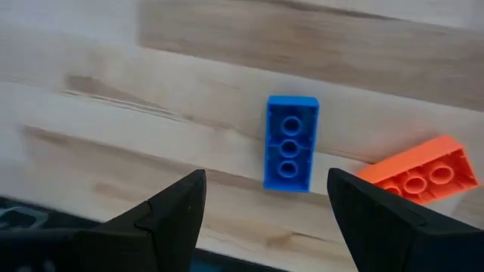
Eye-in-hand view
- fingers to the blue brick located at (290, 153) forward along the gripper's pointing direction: 0.054 m
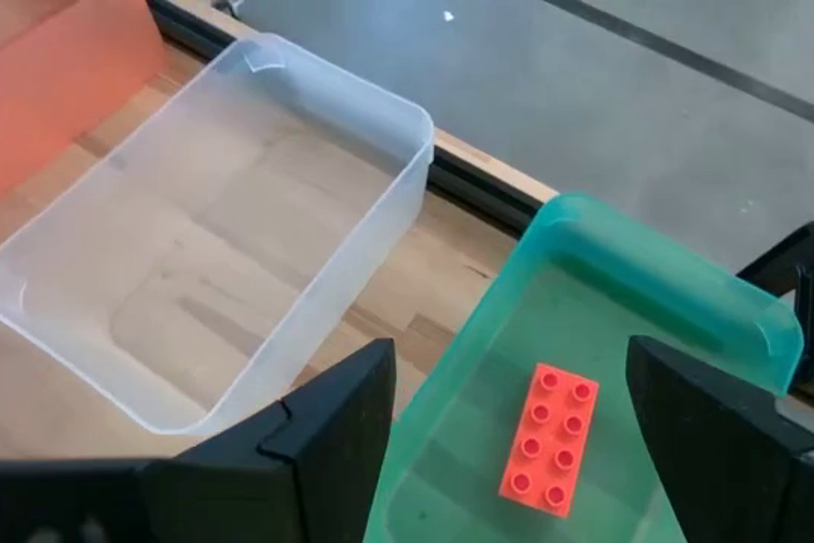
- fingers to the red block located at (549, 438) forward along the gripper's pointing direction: 0.091 m
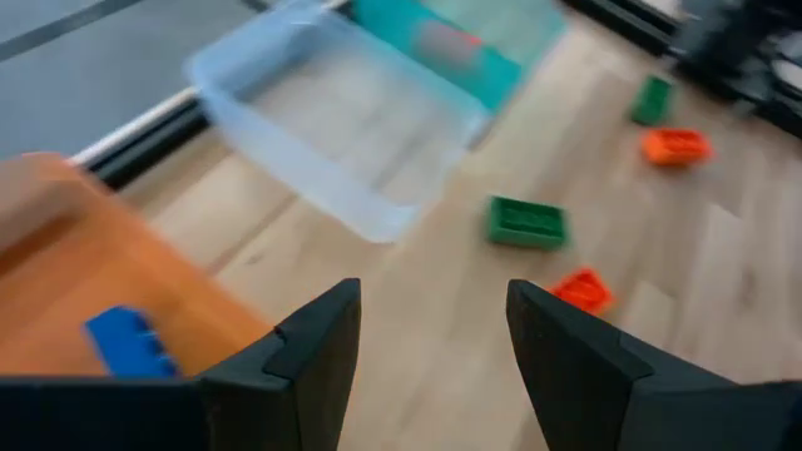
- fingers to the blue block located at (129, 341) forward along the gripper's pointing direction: 0.082 m
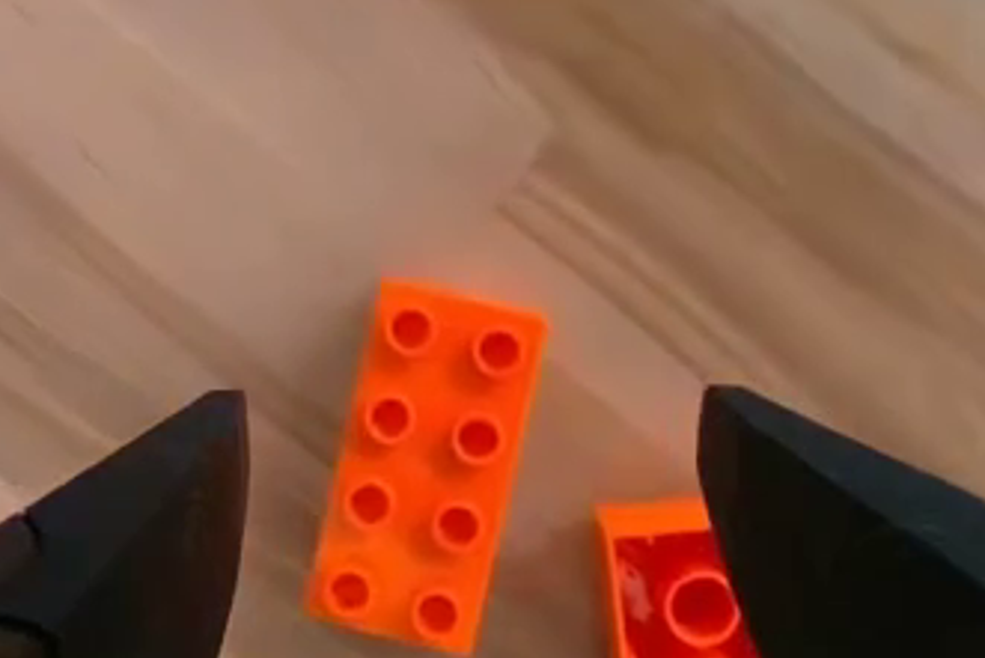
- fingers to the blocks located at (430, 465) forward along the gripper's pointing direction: 0.055 m
